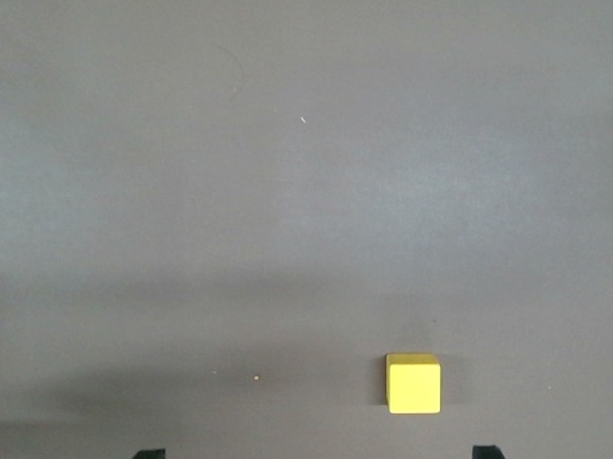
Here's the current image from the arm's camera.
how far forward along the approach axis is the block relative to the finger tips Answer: 33.4 cm.
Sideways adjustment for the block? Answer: Right by 7.3 cm.
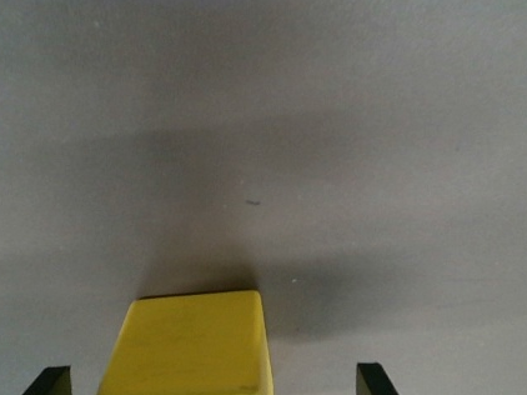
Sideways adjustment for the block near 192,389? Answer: Left by 0.5 cm.
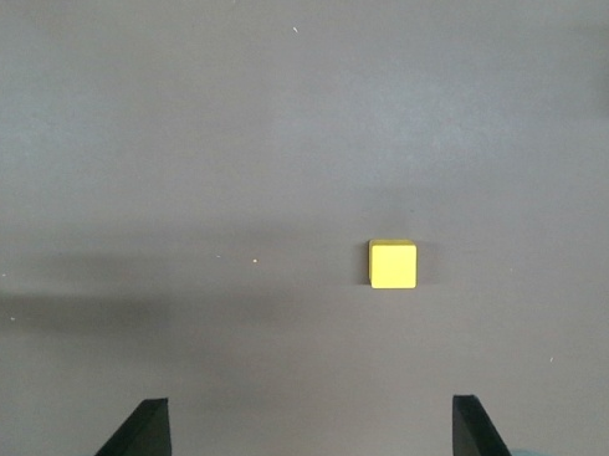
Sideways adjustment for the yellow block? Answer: Right by 7.0 cm.
